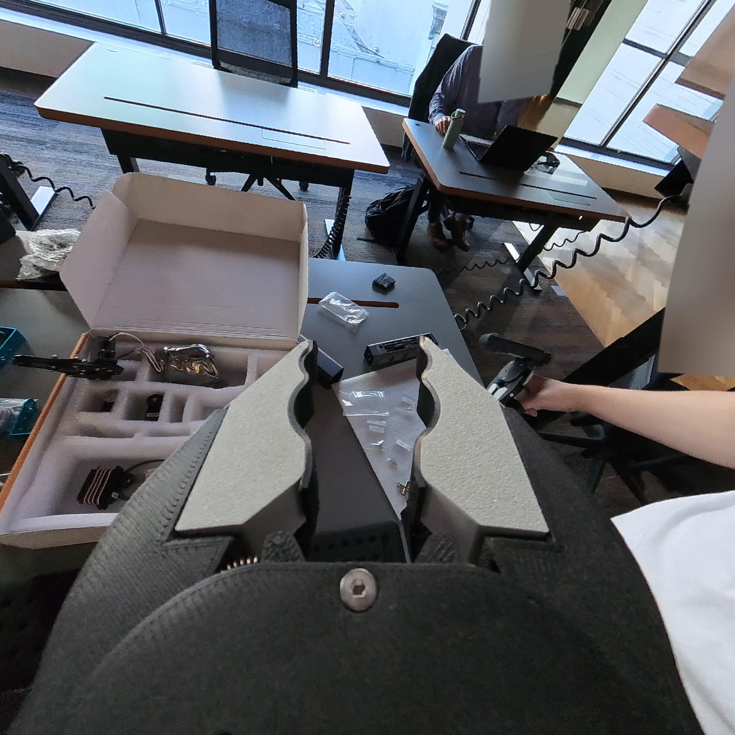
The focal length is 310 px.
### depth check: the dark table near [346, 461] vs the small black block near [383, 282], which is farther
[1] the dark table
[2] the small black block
[2]

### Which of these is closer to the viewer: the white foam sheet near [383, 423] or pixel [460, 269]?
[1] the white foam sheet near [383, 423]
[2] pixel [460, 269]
[1]

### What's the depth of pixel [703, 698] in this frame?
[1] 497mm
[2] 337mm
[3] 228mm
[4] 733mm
[3]

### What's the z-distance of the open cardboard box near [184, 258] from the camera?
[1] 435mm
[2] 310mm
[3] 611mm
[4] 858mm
[3]

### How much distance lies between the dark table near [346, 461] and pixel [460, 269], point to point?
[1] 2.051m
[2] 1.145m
[1]

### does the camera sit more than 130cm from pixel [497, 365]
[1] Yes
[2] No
[1]

